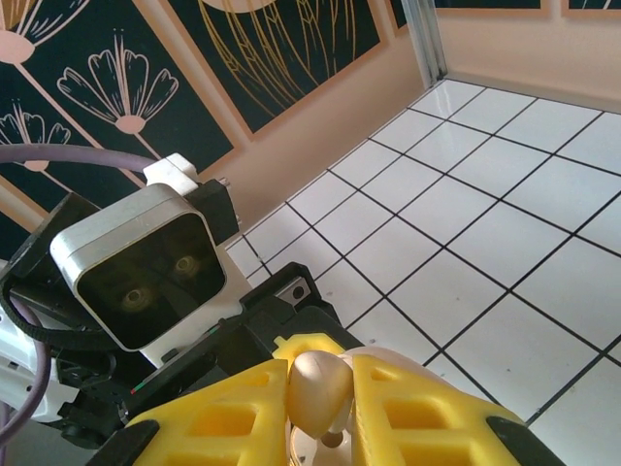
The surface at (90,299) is 34.4 cm above the table.
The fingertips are 31.5 cm off the table.
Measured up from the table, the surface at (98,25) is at 37.3 cm.
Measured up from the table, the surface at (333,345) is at 28.4 cm.
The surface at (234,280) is 29.4 cm above the table.
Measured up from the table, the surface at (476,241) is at 0.0 cm.
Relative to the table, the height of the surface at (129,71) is 30.5 cm.
